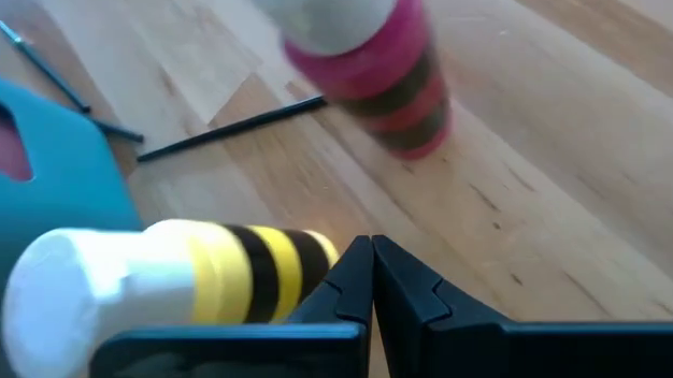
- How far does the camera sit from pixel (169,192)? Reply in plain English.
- 18.9 centimeters.
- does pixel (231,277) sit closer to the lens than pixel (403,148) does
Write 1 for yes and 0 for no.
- 1
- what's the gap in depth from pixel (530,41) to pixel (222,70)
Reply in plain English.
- My estimate is 5.8 centimeters.
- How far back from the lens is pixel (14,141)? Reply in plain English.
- Pixel (14,141) sits about 15.3 centimeters away.
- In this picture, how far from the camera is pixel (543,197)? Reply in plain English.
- It's about 12.1 centimeters away.
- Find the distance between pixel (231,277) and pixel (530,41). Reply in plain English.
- The distance is about 13.4 centimeters.
